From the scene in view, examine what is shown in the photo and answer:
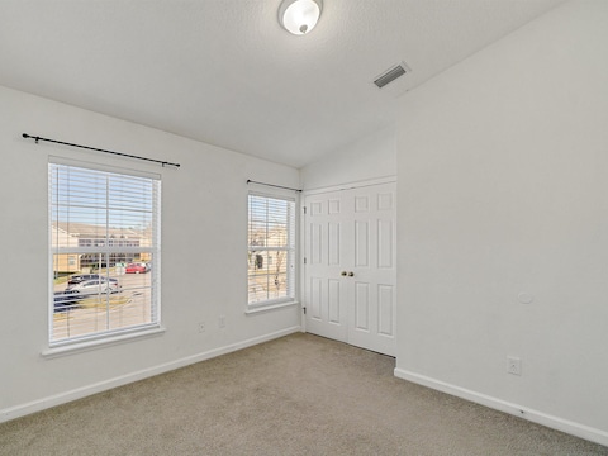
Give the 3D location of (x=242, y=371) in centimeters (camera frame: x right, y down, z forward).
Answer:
(-62, 140, 309)

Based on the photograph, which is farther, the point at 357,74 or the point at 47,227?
the point at 357,74

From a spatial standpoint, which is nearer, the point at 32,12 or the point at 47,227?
the point at 32,12

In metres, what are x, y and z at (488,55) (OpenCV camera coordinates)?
(1.46, -1.39, 2.73)

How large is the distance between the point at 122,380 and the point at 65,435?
2.31 feet

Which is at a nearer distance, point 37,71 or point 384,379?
point 37,71

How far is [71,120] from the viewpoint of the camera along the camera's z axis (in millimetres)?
2431

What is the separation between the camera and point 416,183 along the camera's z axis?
3.10m

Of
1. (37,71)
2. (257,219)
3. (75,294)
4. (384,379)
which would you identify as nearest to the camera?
(37,71)

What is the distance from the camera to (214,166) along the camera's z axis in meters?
3.50

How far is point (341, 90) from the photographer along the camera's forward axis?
2.92 m

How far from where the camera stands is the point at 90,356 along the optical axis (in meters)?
2.50

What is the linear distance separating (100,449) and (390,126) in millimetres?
3813

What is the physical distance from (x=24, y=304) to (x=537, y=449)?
3595mm

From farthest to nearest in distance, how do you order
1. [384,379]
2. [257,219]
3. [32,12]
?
[257,219] > [384,379] > [32,12]

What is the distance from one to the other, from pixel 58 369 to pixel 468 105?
3930 mm

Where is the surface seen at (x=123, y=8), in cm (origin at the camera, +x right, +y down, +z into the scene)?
(-105, -126, 176)

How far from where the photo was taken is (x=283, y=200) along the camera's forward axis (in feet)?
14.5

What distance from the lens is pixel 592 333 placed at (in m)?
2.32

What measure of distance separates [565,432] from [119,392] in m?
3.31

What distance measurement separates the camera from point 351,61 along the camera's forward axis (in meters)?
2.57

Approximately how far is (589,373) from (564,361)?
0.13m

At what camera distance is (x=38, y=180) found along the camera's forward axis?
2.25 metres
